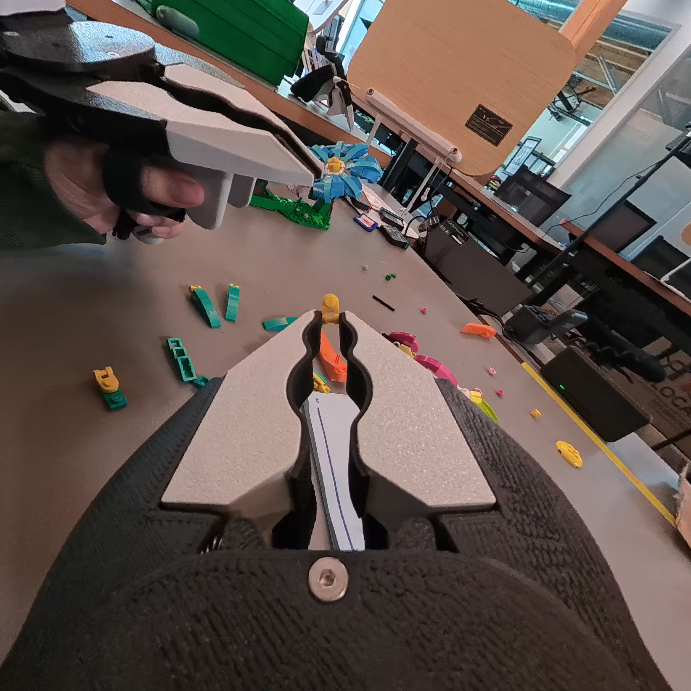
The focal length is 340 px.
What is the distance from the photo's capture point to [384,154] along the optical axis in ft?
2.877

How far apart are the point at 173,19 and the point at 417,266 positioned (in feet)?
1.818

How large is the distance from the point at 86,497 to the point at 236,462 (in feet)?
0.374

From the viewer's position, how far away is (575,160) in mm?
3379

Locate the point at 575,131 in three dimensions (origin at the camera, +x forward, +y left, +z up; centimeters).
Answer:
(396.4, -258.2, 243.1)

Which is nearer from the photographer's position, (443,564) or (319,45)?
(443,564)

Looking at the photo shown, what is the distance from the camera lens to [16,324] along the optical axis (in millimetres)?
170

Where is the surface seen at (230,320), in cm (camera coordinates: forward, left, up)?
(25.6, 9.0, 1.9)

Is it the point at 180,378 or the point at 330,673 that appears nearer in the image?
the point at 330,673

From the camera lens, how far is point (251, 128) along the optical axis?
0.534ft

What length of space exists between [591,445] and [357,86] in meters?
0.705

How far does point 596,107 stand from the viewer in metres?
3.825

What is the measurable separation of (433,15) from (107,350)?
2.484ft

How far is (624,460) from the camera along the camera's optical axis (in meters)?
0.463

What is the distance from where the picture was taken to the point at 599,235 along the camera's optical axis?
88.53 inches

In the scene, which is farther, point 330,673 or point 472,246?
point 472,246

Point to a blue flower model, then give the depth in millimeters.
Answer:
[342, 172], 458 millimeters

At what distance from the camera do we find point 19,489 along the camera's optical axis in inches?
5.01
